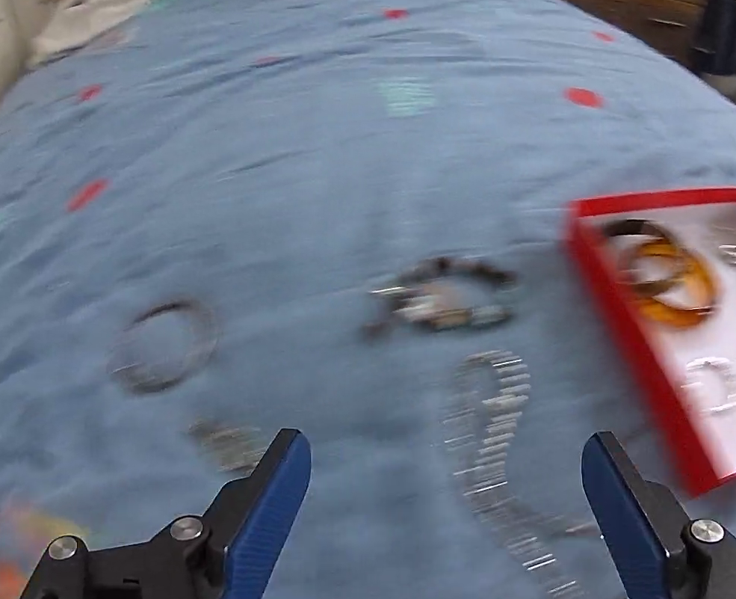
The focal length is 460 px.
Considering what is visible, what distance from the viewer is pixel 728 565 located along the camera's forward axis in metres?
0.050

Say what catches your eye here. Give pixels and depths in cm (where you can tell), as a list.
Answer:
- silver bangle (162,348)
- beaded bracelet (443,299)
- red box (726,196): 28.7 cm
- twisted silver hoop (712,386)
- rhinestone strand (488,427)

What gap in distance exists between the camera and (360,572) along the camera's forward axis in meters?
0.194

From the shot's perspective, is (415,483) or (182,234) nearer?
(415,483)

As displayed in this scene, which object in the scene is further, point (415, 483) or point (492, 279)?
point (492, 279)

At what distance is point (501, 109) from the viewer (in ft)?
1.420

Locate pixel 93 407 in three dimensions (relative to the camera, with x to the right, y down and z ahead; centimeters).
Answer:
(-18.4, 6.7, 25.9)

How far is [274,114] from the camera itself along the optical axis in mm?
454

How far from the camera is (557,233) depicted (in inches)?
12.09

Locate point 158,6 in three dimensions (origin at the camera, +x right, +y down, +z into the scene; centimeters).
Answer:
(-58.2, -75.5, 93.8)

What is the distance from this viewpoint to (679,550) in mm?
58

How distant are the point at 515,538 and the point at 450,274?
163 mm

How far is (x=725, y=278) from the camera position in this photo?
273mm

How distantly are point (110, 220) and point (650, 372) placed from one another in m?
0.440

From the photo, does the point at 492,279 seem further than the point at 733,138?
No

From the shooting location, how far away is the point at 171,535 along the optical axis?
0.074 m

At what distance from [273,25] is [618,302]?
72.0cm

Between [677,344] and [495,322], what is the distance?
0.123 m
